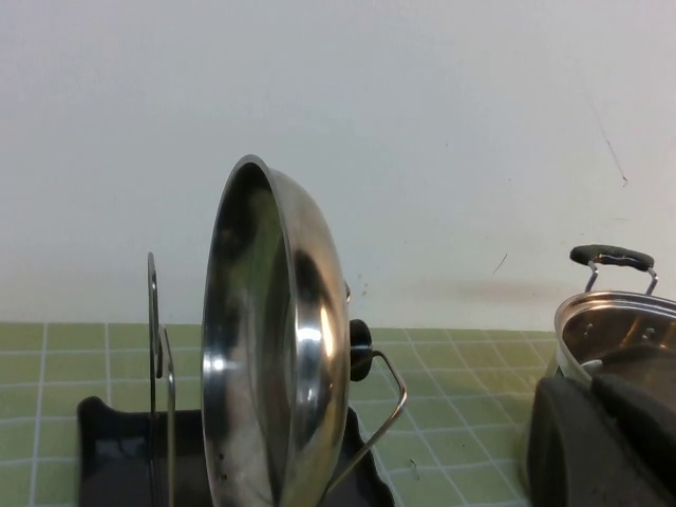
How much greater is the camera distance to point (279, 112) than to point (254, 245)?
Roughly 99 mm

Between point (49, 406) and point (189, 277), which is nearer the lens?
Point (49, 406)

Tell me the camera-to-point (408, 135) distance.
Roughly 556 mm

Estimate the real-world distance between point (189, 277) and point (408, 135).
Roughly 234 mm

